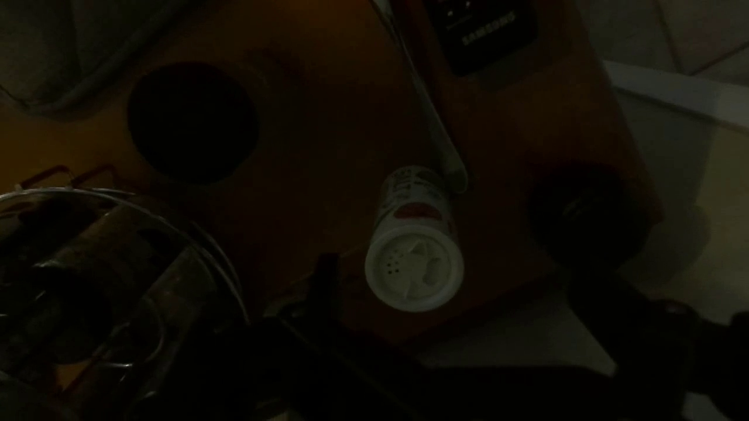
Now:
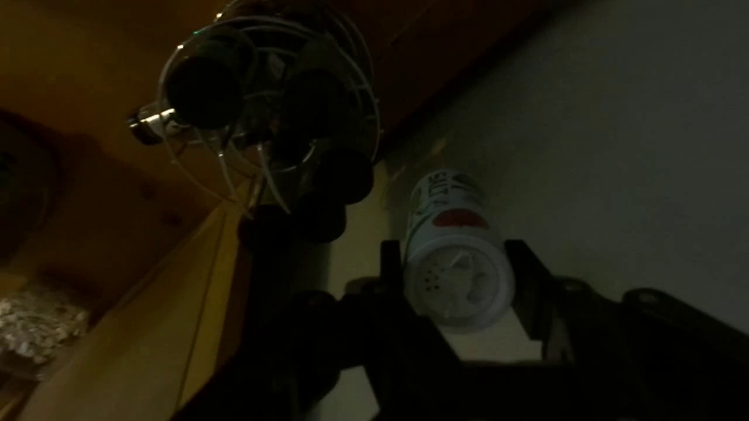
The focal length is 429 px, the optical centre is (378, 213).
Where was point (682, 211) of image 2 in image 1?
out of view
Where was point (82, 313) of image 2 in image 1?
out of view
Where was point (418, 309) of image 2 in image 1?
on the gripper
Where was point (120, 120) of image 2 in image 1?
out of view
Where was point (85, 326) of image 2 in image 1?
out of view
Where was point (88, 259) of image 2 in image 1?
out of view
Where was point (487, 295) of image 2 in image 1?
moved
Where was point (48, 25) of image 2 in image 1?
out of view
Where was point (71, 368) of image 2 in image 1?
out of view
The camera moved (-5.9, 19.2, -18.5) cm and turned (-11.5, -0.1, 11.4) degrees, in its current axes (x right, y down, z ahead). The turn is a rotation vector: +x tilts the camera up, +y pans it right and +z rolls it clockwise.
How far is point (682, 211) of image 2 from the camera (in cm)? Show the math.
Same point in image 1: out of view, so can't triangulate
Depth ≈ 26.7 cm
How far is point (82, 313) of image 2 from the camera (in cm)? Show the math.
Same point in image 1: out of view, so can't triangulate
Depth ≈ 67.6 cm
